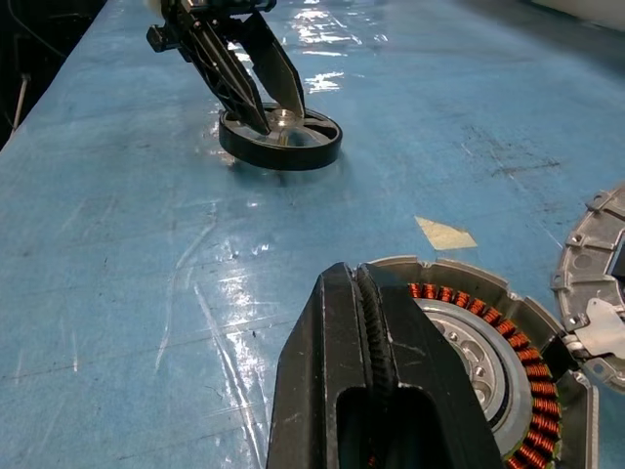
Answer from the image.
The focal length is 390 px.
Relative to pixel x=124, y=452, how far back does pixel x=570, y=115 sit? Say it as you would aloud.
One hundred eighty-six millimetres.
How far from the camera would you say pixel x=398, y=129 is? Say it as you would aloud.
Three hundred nine millimetres.
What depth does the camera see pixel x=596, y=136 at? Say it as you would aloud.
Two hundred ninety-eight millimetres.
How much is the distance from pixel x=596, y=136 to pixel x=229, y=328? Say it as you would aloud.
Three hundred fourteen millimetres.
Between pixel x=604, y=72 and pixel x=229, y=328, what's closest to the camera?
Pixel x=229, y=328.
